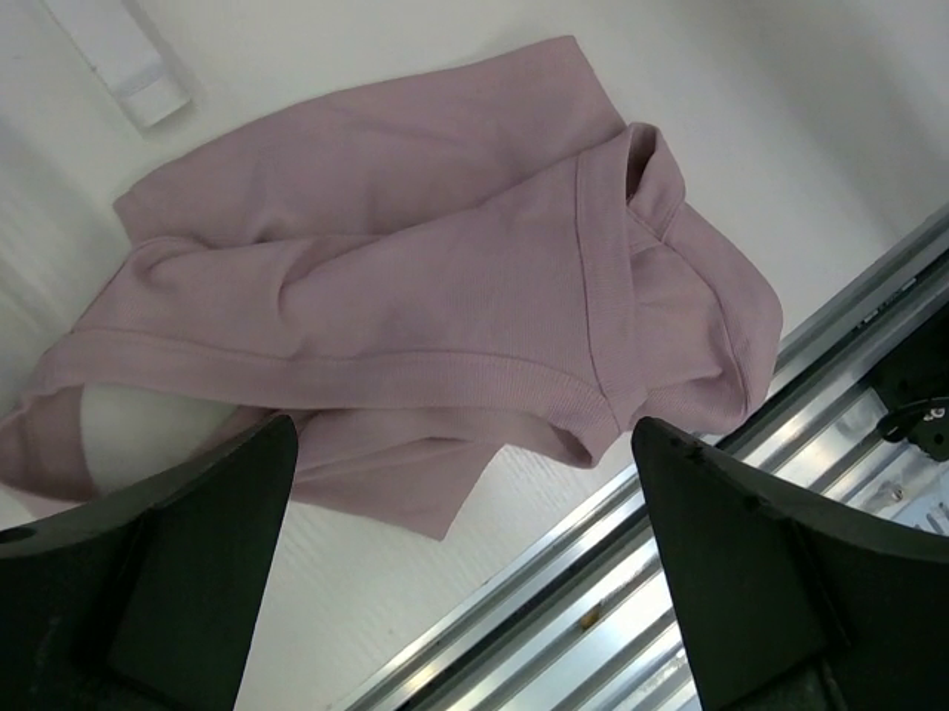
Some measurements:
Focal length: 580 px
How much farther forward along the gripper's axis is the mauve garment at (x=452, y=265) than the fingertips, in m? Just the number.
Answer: 0.126
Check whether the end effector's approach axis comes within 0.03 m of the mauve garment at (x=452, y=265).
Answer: nope
